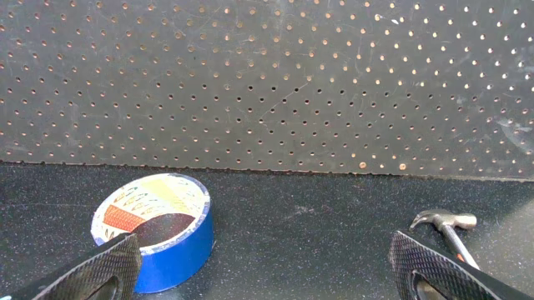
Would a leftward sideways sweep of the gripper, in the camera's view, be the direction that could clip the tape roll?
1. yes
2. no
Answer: 1
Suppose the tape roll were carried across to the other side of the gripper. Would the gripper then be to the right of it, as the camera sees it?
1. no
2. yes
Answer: 1
